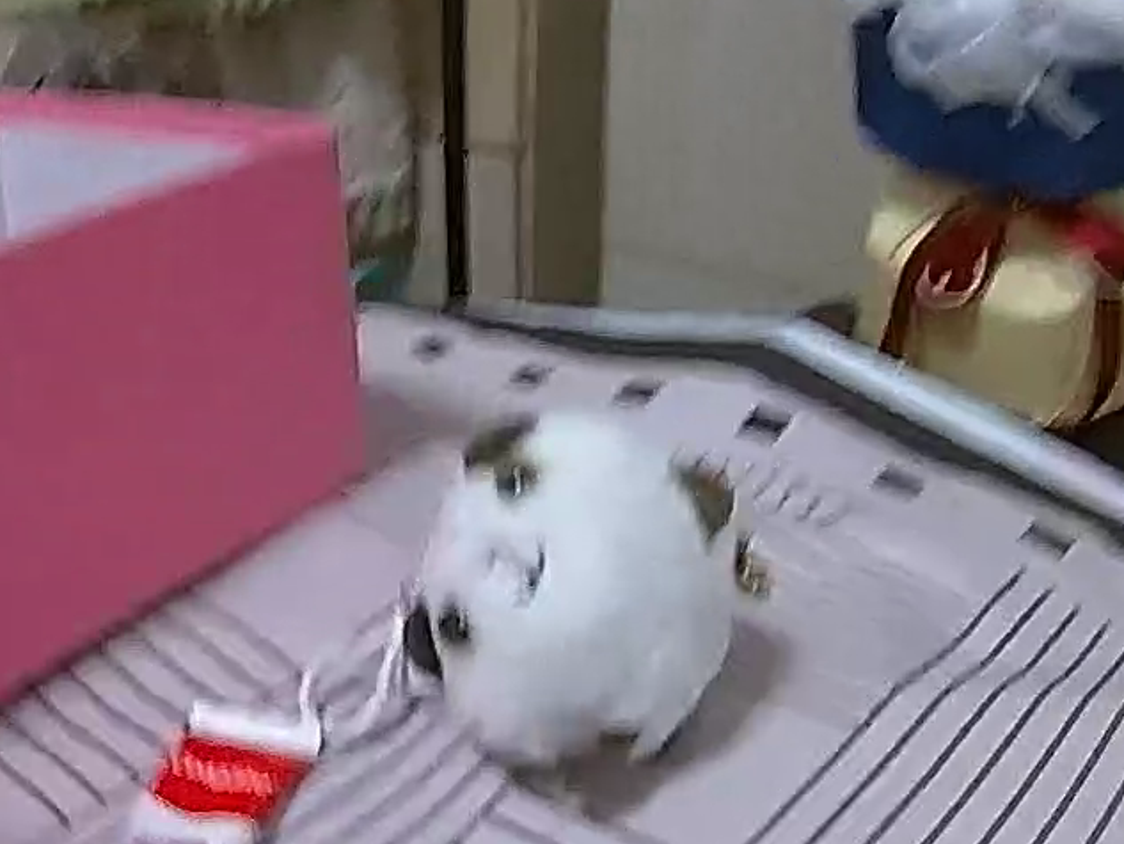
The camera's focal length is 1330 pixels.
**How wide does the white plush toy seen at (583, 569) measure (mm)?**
About 67mm, judging by the image.

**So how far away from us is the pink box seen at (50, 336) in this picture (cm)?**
About 28.5cm.

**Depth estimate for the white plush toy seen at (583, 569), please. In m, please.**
Roughly 0.262m.

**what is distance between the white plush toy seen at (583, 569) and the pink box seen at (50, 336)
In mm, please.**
I'd say 142mm.

